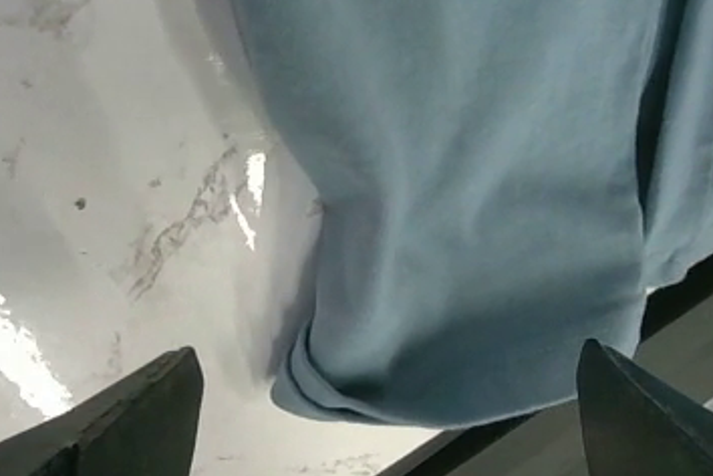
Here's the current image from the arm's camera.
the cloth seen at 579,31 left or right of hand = right
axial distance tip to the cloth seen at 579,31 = 0.09 m
